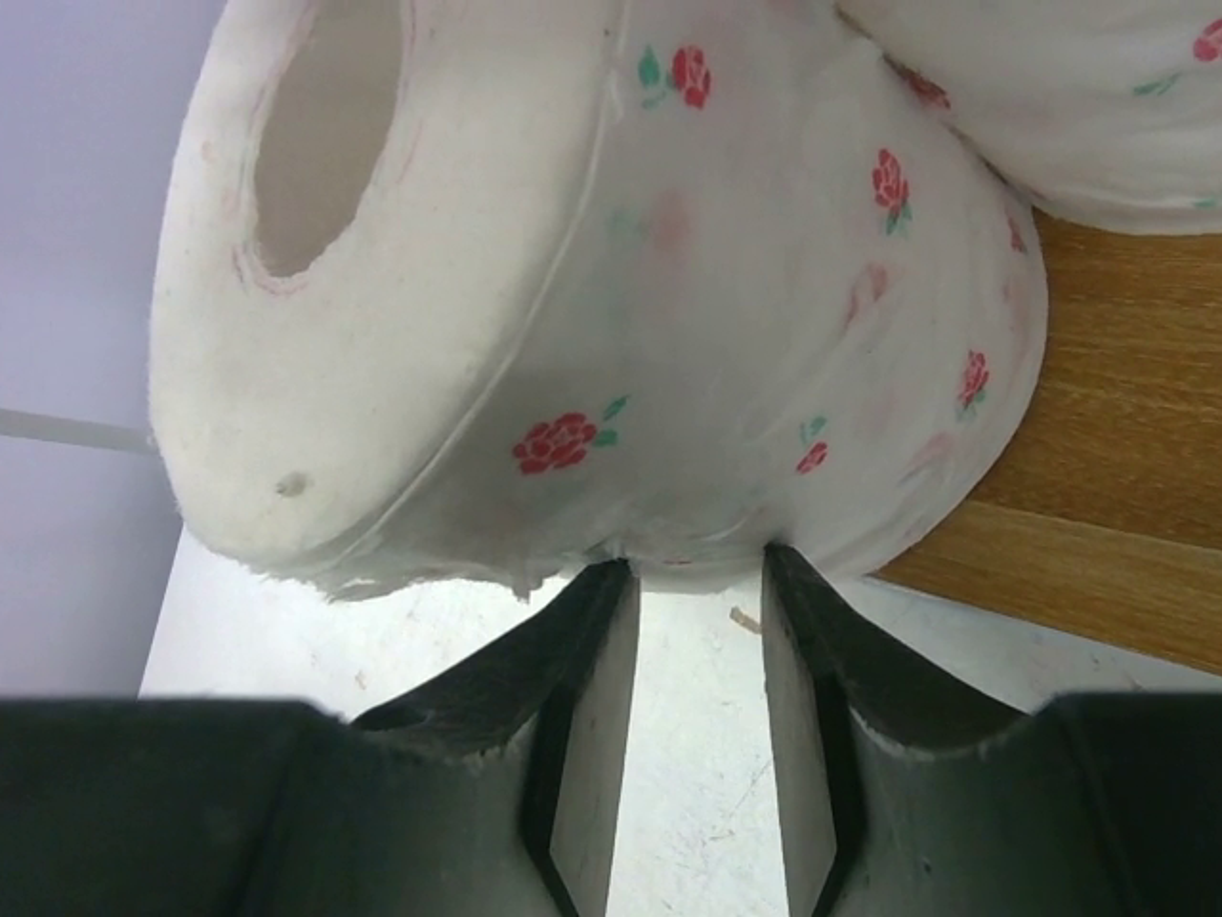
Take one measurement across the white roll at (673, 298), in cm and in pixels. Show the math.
Actual size ≈ 15.1 cm
Edges: (155, 298), (1045, 298)
Size in the image = 1045 − 155 = 890 px
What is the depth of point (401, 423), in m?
0.089
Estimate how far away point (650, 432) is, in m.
0.102
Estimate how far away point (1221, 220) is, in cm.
13.6
